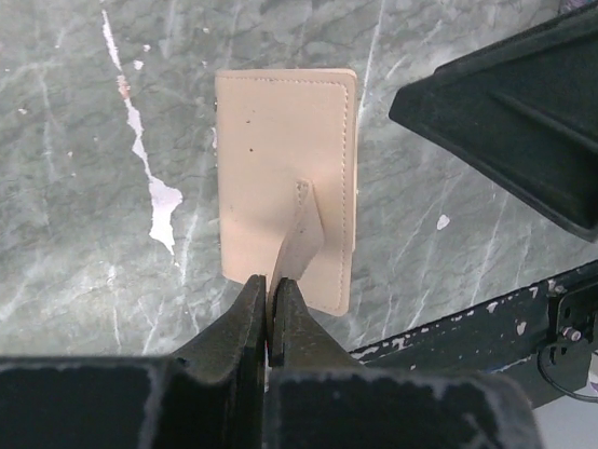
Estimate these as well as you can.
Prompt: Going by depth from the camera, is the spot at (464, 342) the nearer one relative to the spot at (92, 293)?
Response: No.

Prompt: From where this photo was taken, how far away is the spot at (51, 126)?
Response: 0.191 meters, roughly.

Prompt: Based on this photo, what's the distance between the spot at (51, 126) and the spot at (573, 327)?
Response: My estimate is 0.394 meters.

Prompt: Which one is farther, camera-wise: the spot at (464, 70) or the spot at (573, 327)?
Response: The spot at (573, 327) is deeper.

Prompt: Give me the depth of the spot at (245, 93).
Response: 0.176 meters.

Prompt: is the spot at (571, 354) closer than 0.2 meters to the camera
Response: No.

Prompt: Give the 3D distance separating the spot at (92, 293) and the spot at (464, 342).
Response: About 0.258 meters, straight-line.

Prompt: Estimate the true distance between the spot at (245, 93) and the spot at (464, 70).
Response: I'd say 0.084 meters.

